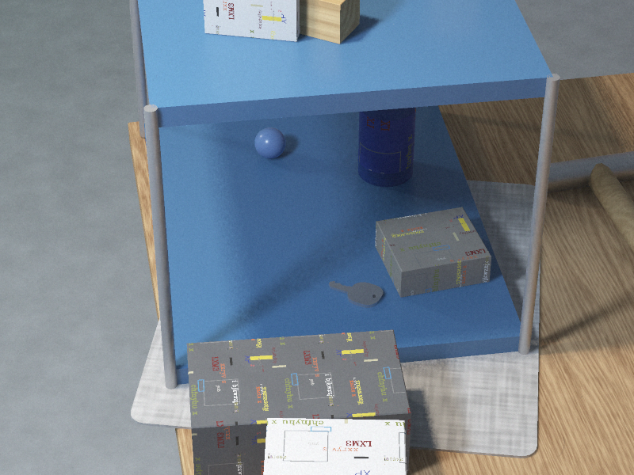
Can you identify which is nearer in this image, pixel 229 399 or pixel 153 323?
pixel 229 399

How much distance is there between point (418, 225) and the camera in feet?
4.45

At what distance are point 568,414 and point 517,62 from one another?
0.28m

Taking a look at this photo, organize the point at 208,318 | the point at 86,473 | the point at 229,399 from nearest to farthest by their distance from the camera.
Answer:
the point at 229,399 < the point at 208,318 < the point at 86,473

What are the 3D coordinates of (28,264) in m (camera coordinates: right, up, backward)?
(-0.499, -0.047, -2.736)

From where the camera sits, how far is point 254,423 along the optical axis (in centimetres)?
113.7

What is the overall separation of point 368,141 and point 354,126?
106 millimetres

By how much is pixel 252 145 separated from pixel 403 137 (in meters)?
0.16

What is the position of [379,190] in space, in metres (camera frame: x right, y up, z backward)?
(0.057, 0.043, -1.445)

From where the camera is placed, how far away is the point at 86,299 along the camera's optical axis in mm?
2661

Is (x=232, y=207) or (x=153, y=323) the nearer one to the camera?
(x=232, y=207)

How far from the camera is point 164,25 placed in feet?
3.91

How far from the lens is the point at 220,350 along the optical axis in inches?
47.20

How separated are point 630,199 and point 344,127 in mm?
286

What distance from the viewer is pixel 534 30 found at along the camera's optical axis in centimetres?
337.6

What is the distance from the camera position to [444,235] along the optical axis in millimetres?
1344

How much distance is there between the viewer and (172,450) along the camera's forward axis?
93.71 inches
